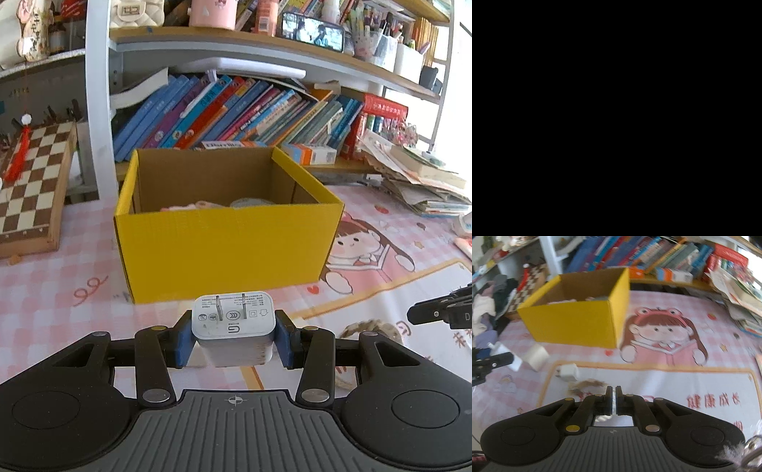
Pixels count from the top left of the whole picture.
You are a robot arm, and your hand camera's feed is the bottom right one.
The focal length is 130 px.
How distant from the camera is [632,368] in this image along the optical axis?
0.859 feet

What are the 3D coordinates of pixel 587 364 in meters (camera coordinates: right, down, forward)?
(-0.053, 0.016, 0.279)

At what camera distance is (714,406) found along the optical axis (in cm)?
18.8

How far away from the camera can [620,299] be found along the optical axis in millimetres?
274

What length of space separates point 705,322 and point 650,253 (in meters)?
0.34

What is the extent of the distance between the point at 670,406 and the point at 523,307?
32.7 centimetres

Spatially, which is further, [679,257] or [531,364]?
[679,257]

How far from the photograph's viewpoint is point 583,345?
0.31m

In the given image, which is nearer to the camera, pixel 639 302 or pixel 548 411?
pixel 548 411

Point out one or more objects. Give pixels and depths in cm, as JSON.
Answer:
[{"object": "pink cartoon mat", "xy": [653, 377], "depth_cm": 24.4}]

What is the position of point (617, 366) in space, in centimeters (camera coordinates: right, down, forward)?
(0.9, 1.8, 27.0)

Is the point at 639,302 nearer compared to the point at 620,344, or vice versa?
the point at 620,344

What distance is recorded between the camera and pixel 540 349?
27.2 centimetres

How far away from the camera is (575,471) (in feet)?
0.11

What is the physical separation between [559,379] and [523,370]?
11.7 centimetres

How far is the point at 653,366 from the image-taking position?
260mm

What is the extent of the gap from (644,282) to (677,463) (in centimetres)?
53.7

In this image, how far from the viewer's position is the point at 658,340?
29.8 cm
